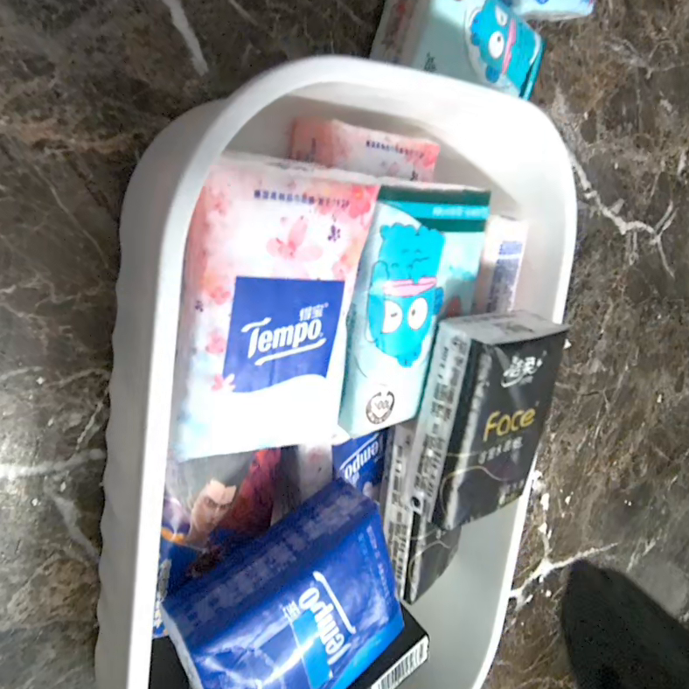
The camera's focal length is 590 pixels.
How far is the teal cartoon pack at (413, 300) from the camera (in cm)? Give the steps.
True size: about 7.1 cm
Edge pixels: (393, 423), (432, 184)
Size in the image = sqrt((432 - 393)^2 + (423 - 184)^2) = 242 px
Distance from the camera = focal length * true size / size in the image = 590 * 7.1 / 242 = 17.3 cm
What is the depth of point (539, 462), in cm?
36.4
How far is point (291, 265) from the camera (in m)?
0.151
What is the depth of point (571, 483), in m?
0.390
